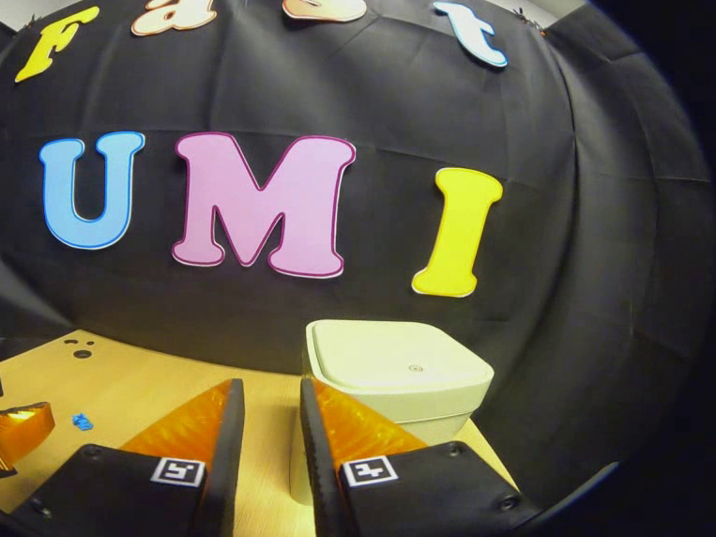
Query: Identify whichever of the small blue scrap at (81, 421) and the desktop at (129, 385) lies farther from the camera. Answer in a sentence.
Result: My answer is the desktop.
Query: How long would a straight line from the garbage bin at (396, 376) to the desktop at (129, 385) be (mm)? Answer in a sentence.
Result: They're about 637 millimetres apart.
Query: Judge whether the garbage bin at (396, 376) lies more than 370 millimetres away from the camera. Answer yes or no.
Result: no
